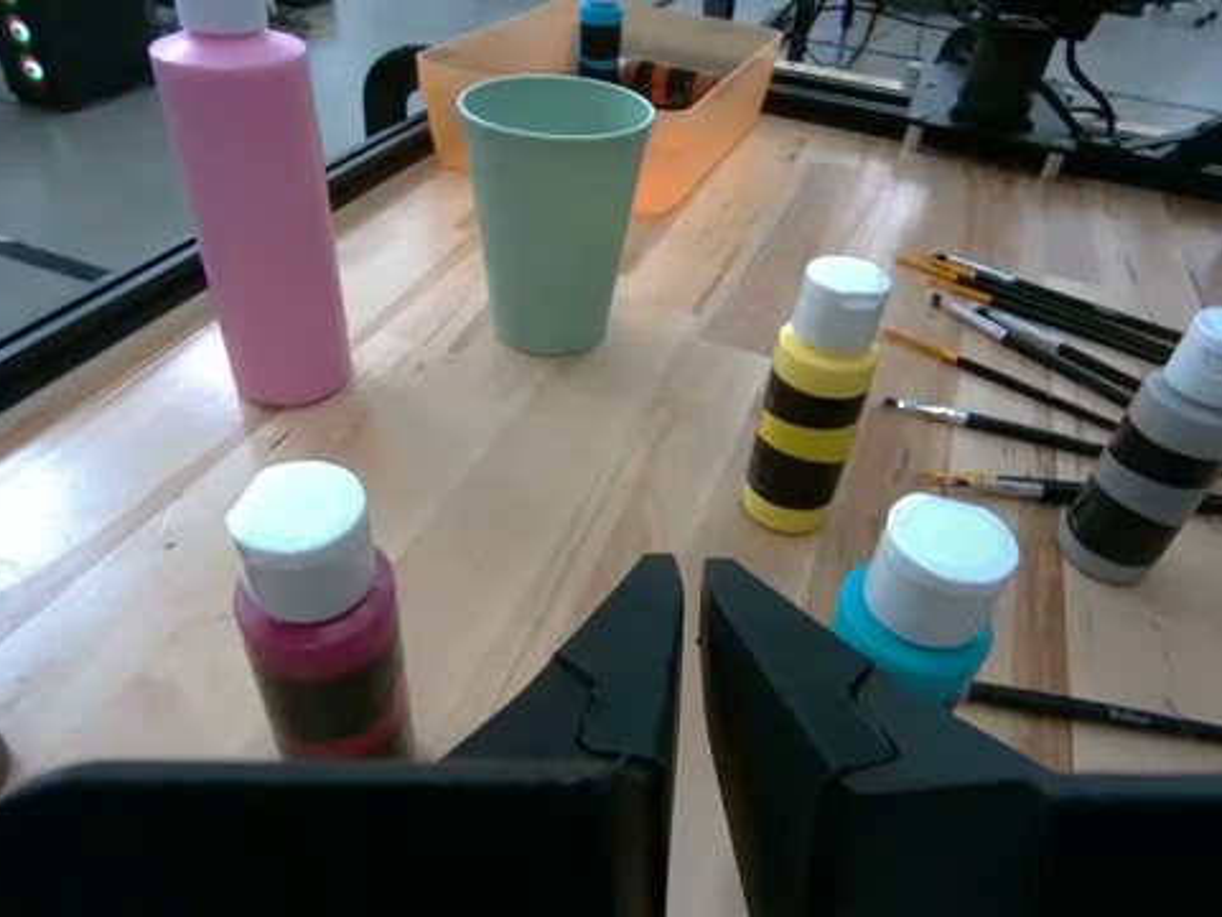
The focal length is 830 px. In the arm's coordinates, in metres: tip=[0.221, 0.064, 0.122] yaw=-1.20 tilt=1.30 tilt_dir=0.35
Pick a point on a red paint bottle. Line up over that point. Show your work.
Red paint bottle: pixel (319, 615)
Spot straight below the gripper: below the image
Offset right in the image ≈ -0.071 m
Offset up in the image ≈ 0.047 m
Image right, in the arm's axes = (cos(yaw), sin(yaw)) = (cos(-1.20), sin(-1.20)) = (0.362, -0.932)
Image up, in the arm's axes = (-sin(yaw), cos(yaw)) = (0.932, 0.362)
Move = offset right × image right + offset up × image up = -0.071 × (0.362, -0.932) + 0.047 × (0.932, 0.362) = (0.018, 0.083) m
New position = tip + move = (0.221, 0.064) + (0.018, 0.083) = (0.239, 0.147) m
Distance to move = √(0.018² + 0.083²) = 0.085 m
Lined up to begin with (within 0.02 m)? 0.085 ≥ 0.02, so no
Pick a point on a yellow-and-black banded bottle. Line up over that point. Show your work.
Yellow-and-black banded bottle: pixel (821, 396)
Spot straight below the gripper: below the image
Offset right in the image ≈ 0.062 m
Offset up in the image ≈ 0.159 m
Image right, in the arm's axes = (cos(yaw), sin(yaw)) = (cos(-1.20), sin(-1.20)) = (0.362, -0.932)
Image up, in the arm's axes = (-sin(yaw), cos(yaw)) = (0.932, 0.362)
Move = offset right × image right + offset up × image up = 0.062 × (0.362, -0.932) + 0.159 × (0.932, 0.362) = (0.171, 0.000) m
New position = tip + move = (0.221, 0.064) + (0.171, 0.000) = (0.392, 0.064) m
Distance to move = √(0.171² + 0.000²) = 0.171 m
Lined up to begin with (within 0.02 m)? 0.171 ≥ 0.02, so no
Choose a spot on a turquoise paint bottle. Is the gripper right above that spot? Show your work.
Turquoise paint bottle: pixel (930, 599)
Spot straight below the gripper: below the image
Offset right in the image ≈ 0.060 m
Offset up in the image ≈ 0.049 m
Image right, in the arm's axes = (cos(yaw), sin(yaw)) = (cos(-1.20), sin(-1.20)) = (0.362, -0.932)
Image up, in the arm's axes = (-sin(yaw), cos(yaw)) = (0.932, 0.362)
Move = offset right × image right + offset up × image up = 0.060 × (0.362, -0.932) + 0.049 × (0.932, 0.362) = (0.067, -0.038) m
New position = tip + move = (0.221, 0.064) + (0.067, -0.038) = (0.288, 0.026) m
Distance to move = √(0.067² + (-0.038)²) = 0.077 m
Lined up (within 0.02 m)? 0.077 ≥ 0.02, so no
